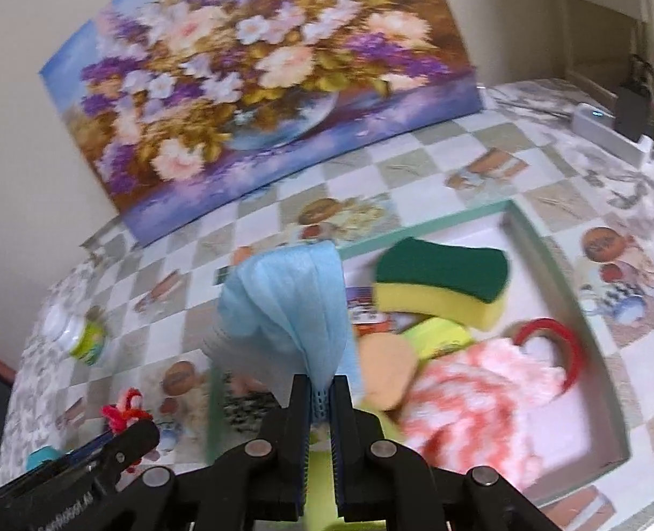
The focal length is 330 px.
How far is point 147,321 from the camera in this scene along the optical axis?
393 millimetres

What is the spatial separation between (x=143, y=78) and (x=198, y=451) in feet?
1.591

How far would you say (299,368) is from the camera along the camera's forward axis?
128mm

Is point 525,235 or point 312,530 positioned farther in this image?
point 525,235

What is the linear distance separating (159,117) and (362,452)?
49.5cm

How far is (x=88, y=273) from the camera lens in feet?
1.917

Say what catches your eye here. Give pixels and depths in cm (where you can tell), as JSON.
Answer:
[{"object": "charger", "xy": [632, 107]}, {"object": "yellow-green sponge", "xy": [443, 278], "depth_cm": 21.2}, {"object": "pink-white fluffy cloth", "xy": [476, 397], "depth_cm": 14.6}, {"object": "flower painting", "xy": [267, 74], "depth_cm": 38.4}, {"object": "blue face mask", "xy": [287, 305], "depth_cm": 13.0}]

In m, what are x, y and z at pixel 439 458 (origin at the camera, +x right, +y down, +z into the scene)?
(0.061, 0.101, 0.146)

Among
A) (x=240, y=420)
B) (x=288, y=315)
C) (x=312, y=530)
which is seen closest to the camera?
(x=288, y=315)

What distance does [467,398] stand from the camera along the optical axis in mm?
148

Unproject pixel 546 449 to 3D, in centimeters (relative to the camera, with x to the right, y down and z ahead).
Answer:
(15.0, 11.8, 15.8)

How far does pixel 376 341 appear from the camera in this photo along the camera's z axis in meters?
0.201

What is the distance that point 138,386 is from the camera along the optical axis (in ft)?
1.077

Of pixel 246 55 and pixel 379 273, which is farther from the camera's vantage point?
pixel 246 55

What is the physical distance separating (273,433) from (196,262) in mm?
377

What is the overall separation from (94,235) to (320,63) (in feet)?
1.758

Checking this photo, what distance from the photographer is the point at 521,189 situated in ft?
0.986

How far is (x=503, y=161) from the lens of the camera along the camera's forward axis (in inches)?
13.05
